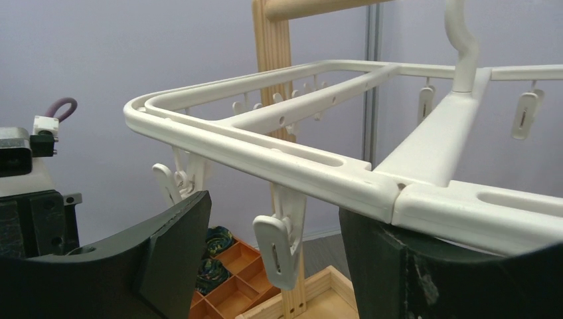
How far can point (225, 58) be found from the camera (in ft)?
2.222

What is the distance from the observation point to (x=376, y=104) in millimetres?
767

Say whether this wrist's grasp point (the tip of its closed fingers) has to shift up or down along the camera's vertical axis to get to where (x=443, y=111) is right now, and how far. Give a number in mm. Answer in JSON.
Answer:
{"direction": "up", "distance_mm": 49}

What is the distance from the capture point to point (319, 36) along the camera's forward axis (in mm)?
702

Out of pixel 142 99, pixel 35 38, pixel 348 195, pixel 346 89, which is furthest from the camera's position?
pixel 35 38

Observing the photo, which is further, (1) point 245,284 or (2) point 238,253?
(2) point 238,253

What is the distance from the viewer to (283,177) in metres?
0.114

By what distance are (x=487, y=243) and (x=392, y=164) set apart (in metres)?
0.043

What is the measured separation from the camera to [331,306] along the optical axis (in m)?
0.594

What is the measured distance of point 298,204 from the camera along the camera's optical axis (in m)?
0.132

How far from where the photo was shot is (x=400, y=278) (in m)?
0.076

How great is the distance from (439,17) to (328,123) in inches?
13.44

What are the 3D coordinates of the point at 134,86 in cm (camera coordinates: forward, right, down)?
(65.7, -33.0, -17.7)

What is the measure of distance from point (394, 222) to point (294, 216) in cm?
5.3

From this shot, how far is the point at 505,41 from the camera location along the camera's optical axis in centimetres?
46.6

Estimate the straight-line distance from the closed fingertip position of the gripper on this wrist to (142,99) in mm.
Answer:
115

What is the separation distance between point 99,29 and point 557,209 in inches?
29.90

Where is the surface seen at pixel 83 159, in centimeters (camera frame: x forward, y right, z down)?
(68.9, -47.0, -0.8)

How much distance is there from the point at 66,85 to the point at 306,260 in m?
0.692

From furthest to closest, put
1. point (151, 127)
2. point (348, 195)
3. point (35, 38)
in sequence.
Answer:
point (35, 38) → point (151, 127) → point (348, 195)

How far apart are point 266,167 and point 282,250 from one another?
4.6cm

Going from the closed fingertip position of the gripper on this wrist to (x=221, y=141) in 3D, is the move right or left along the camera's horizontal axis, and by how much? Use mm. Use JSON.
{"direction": "left", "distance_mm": 23}

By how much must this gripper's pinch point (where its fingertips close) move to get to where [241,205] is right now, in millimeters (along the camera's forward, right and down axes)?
(675, -102, 104)

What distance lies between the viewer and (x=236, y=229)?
0.847 m

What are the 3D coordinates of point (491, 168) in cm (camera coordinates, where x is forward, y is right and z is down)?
(48.3, 36.3, 0.9)

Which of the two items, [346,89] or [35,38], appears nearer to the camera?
[346,89]

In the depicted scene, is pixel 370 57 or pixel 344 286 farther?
pixel 370 57
